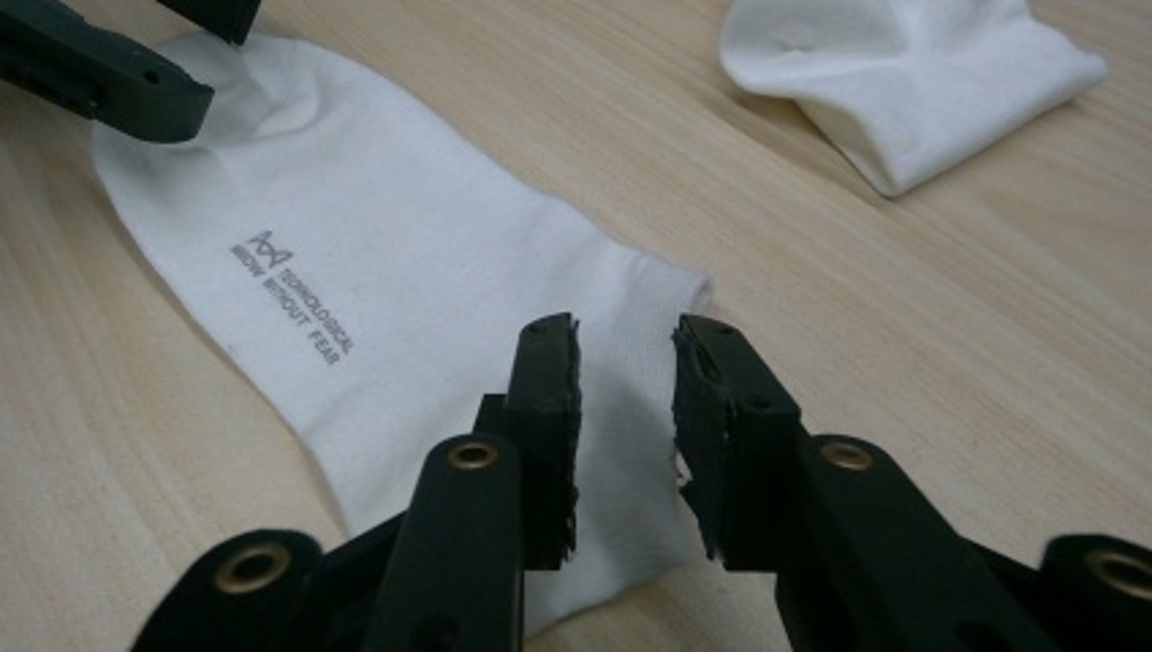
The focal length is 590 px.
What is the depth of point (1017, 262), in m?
0.15
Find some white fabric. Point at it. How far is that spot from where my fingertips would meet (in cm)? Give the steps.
Where the fingertips would meet: pixel (621, 360), depth: about 11.2 cm
White fabric: pixel (362, 256), depth: about 14.5 cm
Forward = object depth - fingertip depth = 14.5 - 11.2 = 3.3 cm
Right of the fingertips: about -6.1 cm
Down from the fingertips: about -2.3 cm
Distance = sqrt(forward^2 + right^2 + down^2) = sqrt(3.3^2 + (-6.1)^2 + (-2.3)^2) = 7.3 cm
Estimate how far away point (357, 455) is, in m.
0.12
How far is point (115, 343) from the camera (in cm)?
13.5
